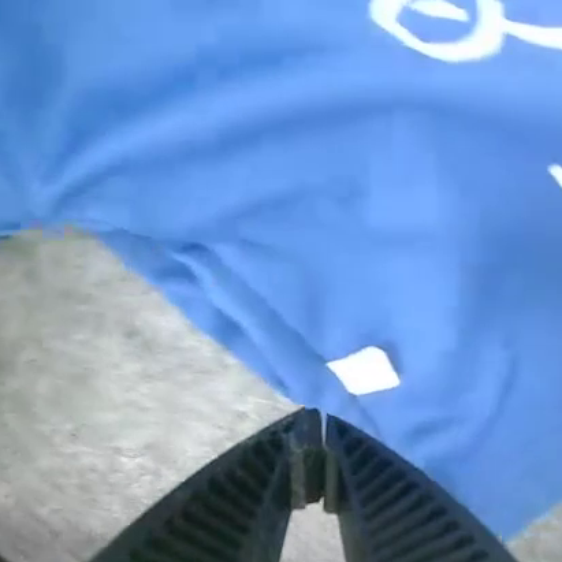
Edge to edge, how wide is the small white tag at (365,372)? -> The true width of the small white tag at (365,372) is 17 mm.
